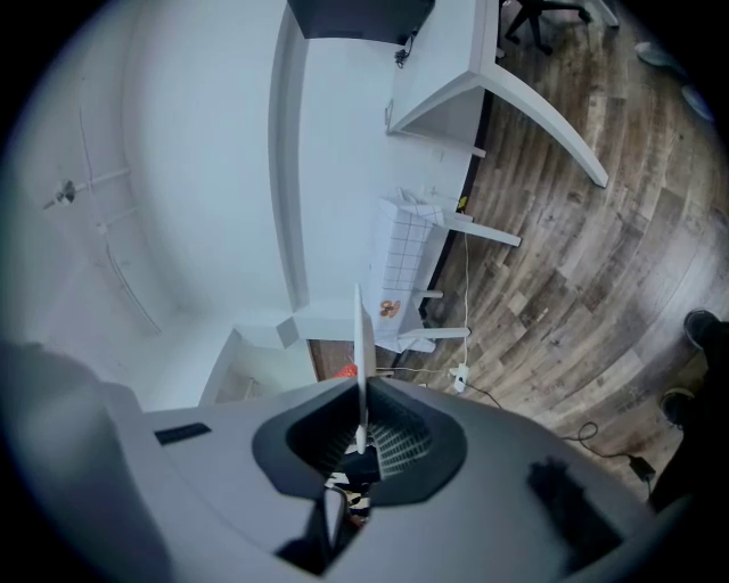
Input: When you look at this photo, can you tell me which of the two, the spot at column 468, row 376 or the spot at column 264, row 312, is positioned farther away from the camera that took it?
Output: The more distant is the spot at column 264, row 312.
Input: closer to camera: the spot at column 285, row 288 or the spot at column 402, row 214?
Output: That's the spot at column 402, row 214.
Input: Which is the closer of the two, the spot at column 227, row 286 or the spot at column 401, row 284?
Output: the spot at column 401, row 284
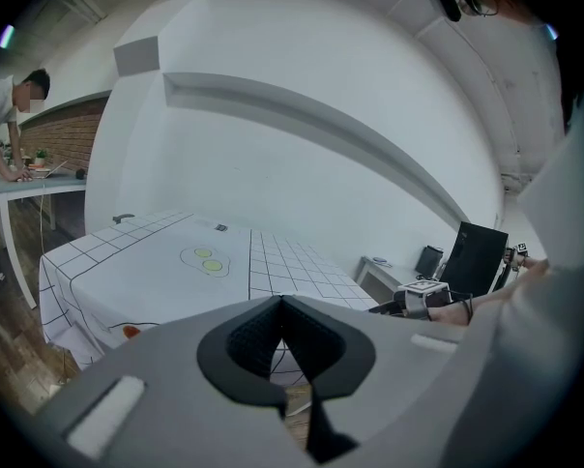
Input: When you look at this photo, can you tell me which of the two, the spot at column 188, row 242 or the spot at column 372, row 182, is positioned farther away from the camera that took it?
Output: The more distant is the spot at column 372, row 182.
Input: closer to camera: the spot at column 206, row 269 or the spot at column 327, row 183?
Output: That's the spot at column 206, row 269.
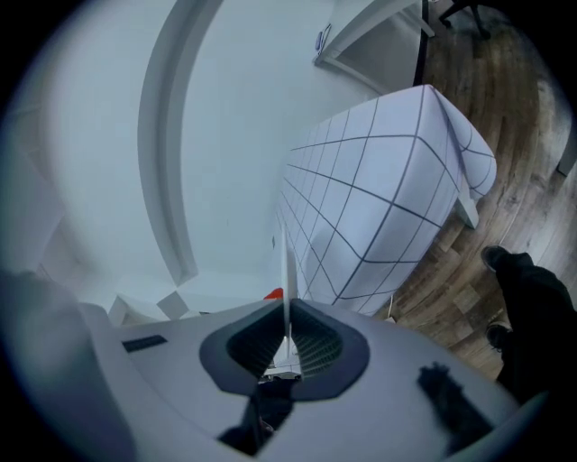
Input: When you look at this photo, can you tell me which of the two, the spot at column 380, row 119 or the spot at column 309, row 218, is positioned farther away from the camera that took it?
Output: The more distant is the spot at column 309, row 218.
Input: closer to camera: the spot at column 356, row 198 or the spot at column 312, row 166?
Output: That's the spot at column 356, row 198.
